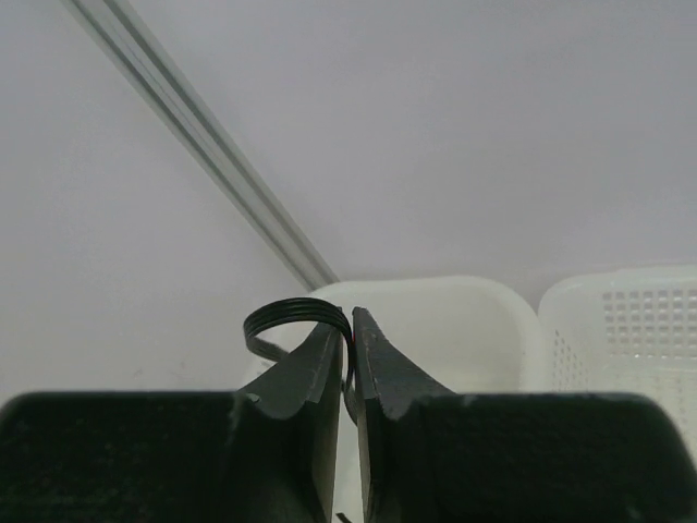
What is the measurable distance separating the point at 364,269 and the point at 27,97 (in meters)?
0.34

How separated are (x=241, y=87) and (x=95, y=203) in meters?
0.15

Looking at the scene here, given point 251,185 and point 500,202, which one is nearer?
point 500,202

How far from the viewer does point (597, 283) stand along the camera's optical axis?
1.242 feet

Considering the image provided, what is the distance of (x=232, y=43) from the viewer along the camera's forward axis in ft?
1.08

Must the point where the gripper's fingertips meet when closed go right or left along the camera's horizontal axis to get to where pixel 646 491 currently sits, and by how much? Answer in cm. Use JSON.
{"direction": "right", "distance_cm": 2.2}

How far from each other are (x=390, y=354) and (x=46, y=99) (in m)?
0.34

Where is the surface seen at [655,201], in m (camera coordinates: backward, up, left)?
(-0.318, 0.051, -0.229)

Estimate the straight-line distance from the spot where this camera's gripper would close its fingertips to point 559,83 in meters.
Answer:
0.23

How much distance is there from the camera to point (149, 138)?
1.222 feet

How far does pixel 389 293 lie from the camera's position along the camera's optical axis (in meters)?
0.45

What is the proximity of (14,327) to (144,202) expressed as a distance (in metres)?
0.14

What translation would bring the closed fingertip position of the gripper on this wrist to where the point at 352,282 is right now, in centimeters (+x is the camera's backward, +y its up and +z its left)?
(-32.7, 0.1, -0.3)

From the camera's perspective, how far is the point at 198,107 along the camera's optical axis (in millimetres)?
383

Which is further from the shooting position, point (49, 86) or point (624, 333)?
point (624, 333)

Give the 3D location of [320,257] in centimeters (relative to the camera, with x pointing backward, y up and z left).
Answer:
(-51.5, 1.3, 3.6)

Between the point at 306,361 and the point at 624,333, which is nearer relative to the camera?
the point at 306,361

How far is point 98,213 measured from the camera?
333mm

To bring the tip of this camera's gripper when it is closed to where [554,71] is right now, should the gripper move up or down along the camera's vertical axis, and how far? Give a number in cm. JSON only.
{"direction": "up", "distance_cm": 14.3}

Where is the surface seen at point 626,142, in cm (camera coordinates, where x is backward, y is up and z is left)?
(-29.1, 8.7, -19.0)

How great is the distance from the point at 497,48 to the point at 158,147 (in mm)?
288

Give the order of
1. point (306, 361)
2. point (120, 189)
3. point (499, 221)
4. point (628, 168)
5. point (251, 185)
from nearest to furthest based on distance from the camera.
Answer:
point (306, 361) → point (628, 168) → point (120, 189) → point (499, 221) → point (251, 185)

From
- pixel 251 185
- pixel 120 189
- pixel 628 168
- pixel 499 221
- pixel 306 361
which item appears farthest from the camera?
pixel 251 185

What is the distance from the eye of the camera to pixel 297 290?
52.4 centimetres

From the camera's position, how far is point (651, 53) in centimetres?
24.7

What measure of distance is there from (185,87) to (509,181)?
0.29m

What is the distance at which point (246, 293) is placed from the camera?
456 mm
